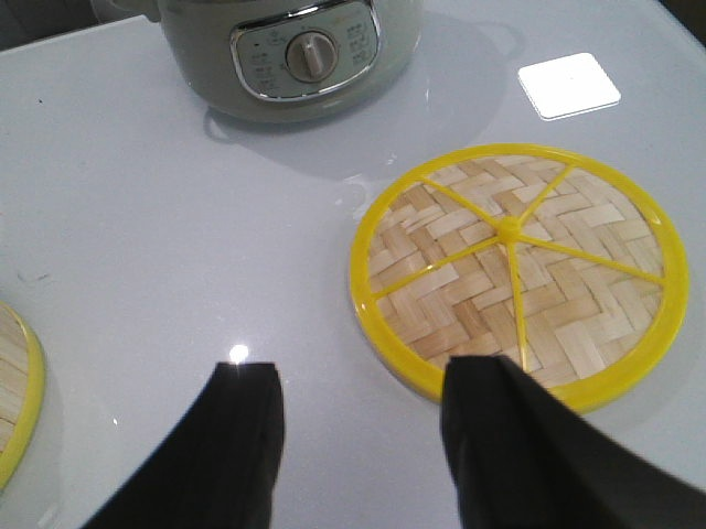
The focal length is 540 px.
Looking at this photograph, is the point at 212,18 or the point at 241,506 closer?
the point at 241,506

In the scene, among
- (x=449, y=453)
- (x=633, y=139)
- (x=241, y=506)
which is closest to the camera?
(x=241, y=506)

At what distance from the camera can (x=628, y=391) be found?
32.9 cm

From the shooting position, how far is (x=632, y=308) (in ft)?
1.093

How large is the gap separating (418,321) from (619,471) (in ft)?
0.915

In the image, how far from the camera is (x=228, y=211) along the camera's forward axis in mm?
469

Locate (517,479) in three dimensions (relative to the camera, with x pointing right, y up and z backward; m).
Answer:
(0.024, -0.032, -0.078)

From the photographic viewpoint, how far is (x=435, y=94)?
0.516 meters

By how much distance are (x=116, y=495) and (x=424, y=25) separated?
0.591m

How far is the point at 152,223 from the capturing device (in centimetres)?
47.5

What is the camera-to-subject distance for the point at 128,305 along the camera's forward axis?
42.6 centimetres

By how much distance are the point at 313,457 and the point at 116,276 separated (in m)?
0.228

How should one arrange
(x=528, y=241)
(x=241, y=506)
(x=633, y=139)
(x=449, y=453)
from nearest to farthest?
(x=241, y=506) < (x=449, y=453) < (x=528, y=241) < (x=633, y=139)

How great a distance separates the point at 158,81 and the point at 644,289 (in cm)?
51.7

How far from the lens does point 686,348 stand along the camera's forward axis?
33.9cm

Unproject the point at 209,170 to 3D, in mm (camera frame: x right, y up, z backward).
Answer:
(-130, 75, -503)

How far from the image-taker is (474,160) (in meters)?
0.427

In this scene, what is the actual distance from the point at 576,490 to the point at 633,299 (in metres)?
0.303

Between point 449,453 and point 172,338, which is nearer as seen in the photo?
point 449,453

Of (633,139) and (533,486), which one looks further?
(633,139)

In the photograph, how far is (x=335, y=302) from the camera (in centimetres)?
39.8

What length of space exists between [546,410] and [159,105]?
569 millimetres

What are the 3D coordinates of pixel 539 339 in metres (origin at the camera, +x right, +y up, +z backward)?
(0.114, -0.053, -0.326)
